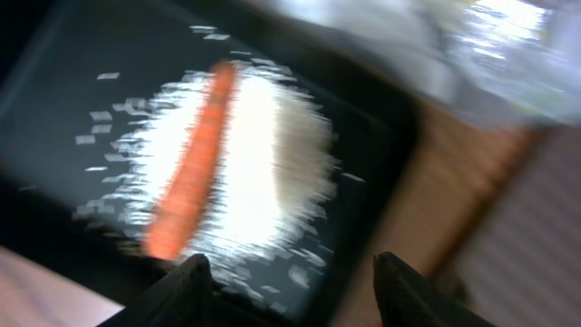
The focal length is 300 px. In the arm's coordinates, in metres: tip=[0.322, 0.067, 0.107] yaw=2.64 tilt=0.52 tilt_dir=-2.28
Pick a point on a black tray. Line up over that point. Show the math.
Black tray: pixel (54, 91)
Where the gripper would land: (271, 220)
Gap right in the image ≈ -0.148 m
Gap up in the image ≈ 0.087 m
Image right, in the arm's axes = (cos(yaw), sin(yaw)) = (cos(2.64), sin(2.64)) = (-0.877, 0.481)
Image up, in the arm's axes = (-sin(yaw), cos(yaw)) = (-0.481, -0.877)
Move = gap right · image right + gap up · image up = -0.148 · (-0.877, 0.481) + 0.087 · (-0.481, -0.877) = (0.088, -0.147) m
New position = tip + move = (0.322, 0.067) + (0.088, -0.147) = (0.410, -0.080) m
Distance to move = √(0.088² + (-0.147)²) = 0.171 m
Already lined up (within 0.02 m)? 0.171 ≥ 0.02, so no
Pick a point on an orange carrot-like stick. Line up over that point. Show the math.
Orange carrot-like stick: pixel (190, 173)
Where the gripper would land: (271, 220)
Gap right in the image ≈ -0.052 m
Gap up in the image ≈ 0.032 m
Image right, in the arm's axes = (cos(yaw), sin(yaw)) = (cos(2.64), sin(2.64)) = (-0.877, 0.481)
Image up, in the arm's axes = (-sin(yaw), cos(yaw)) = (-0.481, -0.877)
Move = gap right · image right + gap up · image up = -0.052 · (-0.877, 0.481) + 0.032 · (-0.481, -0.877) = (0.030, -0.053) m
New position = tip + move = (0.322, 0.067) + (0.030, -0.053) = (0.352, 0.014) m
Distance to move = √(0.030² + (-0.053)²) = 0.061 m
Already lined up (within 0.02 m)? 0.061 ≥ 0.02, so no
